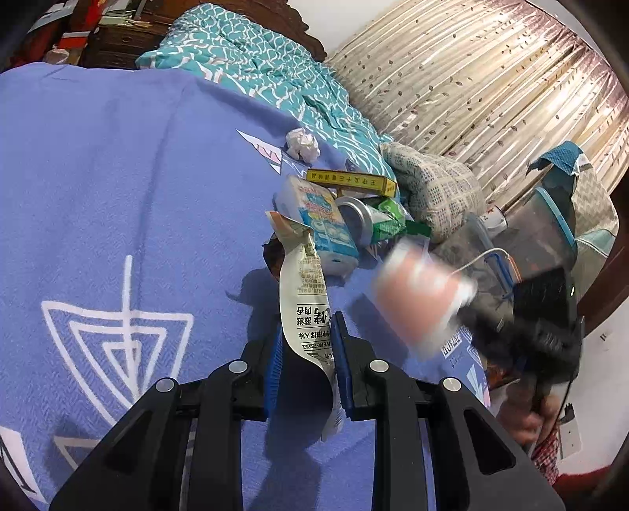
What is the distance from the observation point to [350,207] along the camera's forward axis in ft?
0.85

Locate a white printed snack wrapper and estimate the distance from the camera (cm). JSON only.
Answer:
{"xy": [304, 298], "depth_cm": 11.9}

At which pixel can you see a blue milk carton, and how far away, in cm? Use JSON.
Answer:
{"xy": [322, 224], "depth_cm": 21.1}

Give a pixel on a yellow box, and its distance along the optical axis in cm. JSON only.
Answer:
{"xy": [349, 181], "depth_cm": 30.6}

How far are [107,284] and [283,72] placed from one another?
4.507ft

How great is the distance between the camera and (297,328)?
110mm

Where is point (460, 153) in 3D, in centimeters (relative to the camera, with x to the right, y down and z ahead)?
(93.7, -68.6, 115.5)

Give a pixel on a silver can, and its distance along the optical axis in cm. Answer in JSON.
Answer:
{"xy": [360, 216], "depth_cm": 25.3}

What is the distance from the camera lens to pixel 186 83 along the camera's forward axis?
0.27m

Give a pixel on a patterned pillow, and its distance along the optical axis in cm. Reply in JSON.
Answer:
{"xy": [436, 188], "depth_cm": 71.4}

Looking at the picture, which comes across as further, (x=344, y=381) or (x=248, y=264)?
(x=248, y=264)

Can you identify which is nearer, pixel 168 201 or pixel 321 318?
pixel 321 318

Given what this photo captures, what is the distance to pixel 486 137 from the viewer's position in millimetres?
1015

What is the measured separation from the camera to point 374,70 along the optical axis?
1.45 metres

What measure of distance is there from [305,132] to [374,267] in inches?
10.35

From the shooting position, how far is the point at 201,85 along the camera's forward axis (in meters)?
0.29

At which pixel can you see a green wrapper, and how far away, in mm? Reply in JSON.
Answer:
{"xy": [418, 228], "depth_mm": 311}

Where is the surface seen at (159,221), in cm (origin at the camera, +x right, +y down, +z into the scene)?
(-10.0, -2.9, 13.9)

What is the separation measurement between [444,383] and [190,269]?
14.4cm

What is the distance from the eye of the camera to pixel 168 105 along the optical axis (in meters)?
0.23

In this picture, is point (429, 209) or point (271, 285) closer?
point (271, 285)

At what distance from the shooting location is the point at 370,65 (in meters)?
1.47

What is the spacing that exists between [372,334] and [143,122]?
32.8 centimetres
